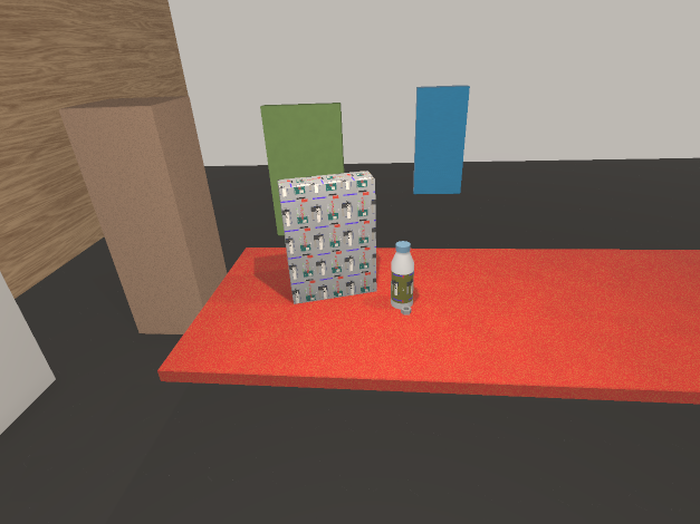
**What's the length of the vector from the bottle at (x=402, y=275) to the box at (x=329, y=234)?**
Best guess: 17.5 cm.

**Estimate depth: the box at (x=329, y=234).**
Maybe 85.6 cm.

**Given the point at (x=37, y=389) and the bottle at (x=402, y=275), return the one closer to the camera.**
The bottle at (x=402, y=275) is in front.

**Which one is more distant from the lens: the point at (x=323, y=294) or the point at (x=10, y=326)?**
I'd go with the point at (x=10, y=326).

